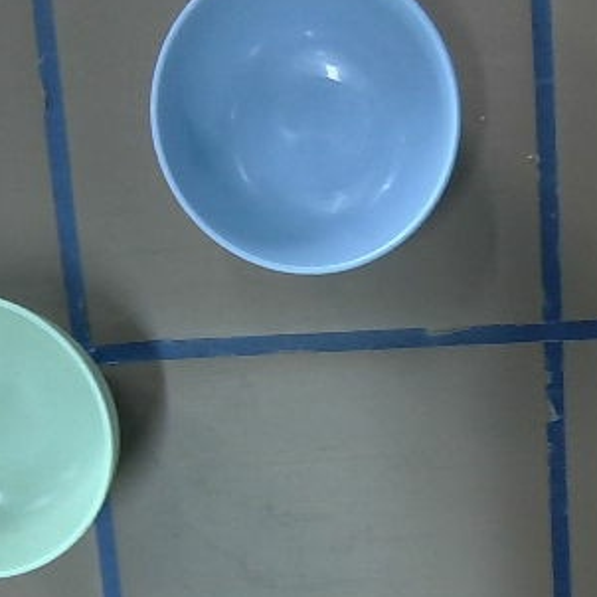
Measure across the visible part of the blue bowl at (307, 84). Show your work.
Physical size: about 13.4 cm
Edge pixels: (151, 112), (457, 112)
Apparent size = 457 - 151 = 306 px
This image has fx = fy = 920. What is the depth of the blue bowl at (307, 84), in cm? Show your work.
Distance from the camera = focal length * physical size / apparent size = 920 * 13.4 / 306 = 40.3 cm
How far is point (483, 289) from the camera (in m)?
0.46
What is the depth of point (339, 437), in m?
0.48
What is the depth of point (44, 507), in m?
0.47
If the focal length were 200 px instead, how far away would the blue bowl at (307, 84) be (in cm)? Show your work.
Distance from the camera = focal length * physical size / apparent size = 200 * 13.4 / 306 = 8.8 cm
